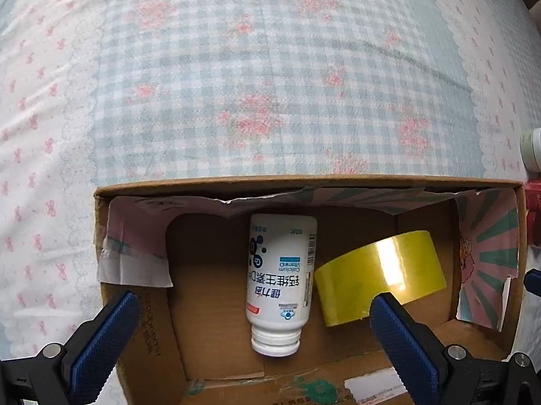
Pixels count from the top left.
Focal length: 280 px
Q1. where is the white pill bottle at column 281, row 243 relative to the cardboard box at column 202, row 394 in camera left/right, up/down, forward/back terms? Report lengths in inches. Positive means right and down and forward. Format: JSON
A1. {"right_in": 2.5, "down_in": -5.3, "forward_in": -0.5}

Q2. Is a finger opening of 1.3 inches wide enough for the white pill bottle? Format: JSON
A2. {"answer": false}

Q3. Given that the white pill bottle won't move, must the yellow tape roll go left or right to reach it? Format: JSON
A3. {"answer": "left"}

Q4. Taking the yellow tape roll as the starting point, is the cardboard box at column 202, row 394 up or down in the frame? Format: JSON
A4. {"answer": "down"}

